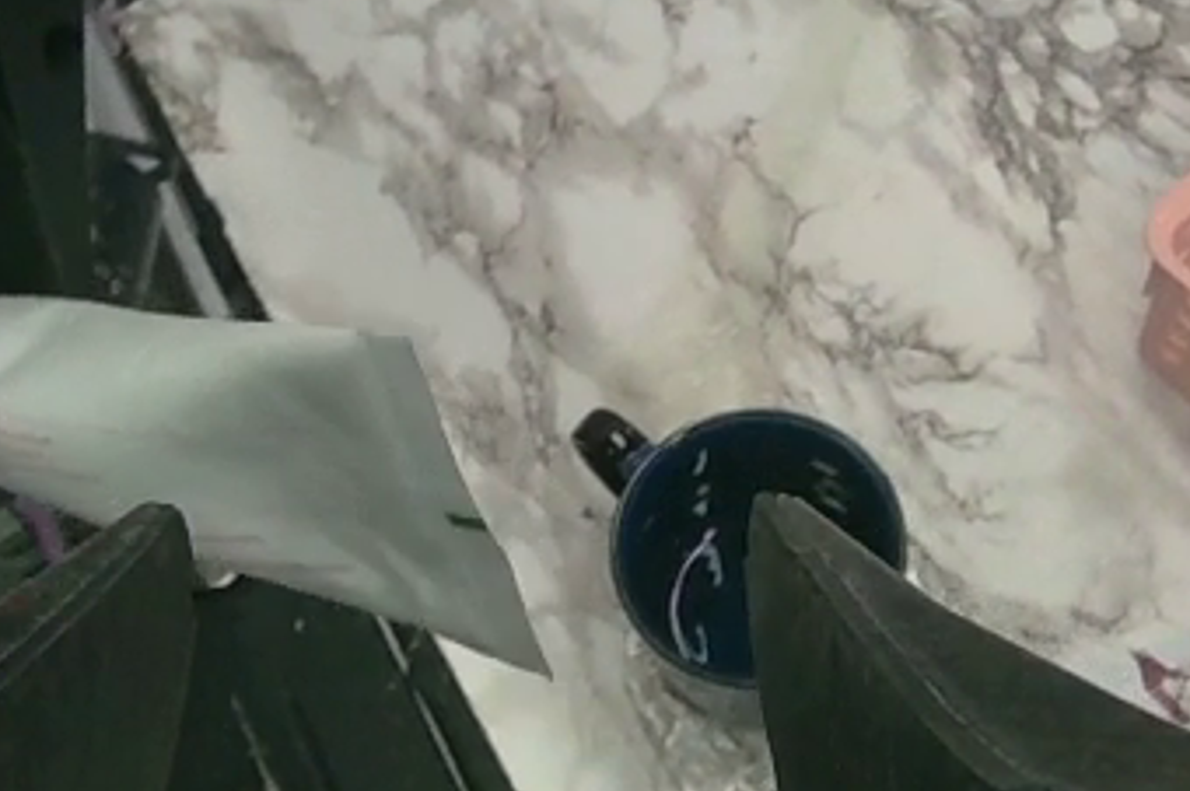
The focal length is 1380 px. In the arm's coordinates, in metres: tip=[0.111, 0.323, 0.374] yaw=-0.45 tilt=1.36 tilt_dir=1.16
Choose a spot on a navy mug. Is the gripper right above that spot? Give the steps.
Navy mug: at (687, 491)
Spot straight below the gripper: (482, 547)
Gap right in the image ≈ 0.003 m
Gap up in the image ≈ 0.118 m
Image right, in the arm's axes = (cos(yaw), sin(yaw)) = (cos(-0.45), sin(-0.45)) = (0.900, -0.435)
Image up, in the arm's axes = (-sin(yaw), cos(yaw)) = (0.435, 0.900)
Move = gap right × image right + gap up × image up = 0.003 × (0.900, -0.435) + 0.118 × (0.435, 0.900) = (0.054, 0.105) m
Goal = tip + move = (0.111, 0.323) + (0.054, 0.105) = (0.165, 0.428) m
Length of the move = √(0.054² + 0.105²) = 0.118 m
Lined up (within 0.02 m)? 0.118 ≥ 0.02, so no
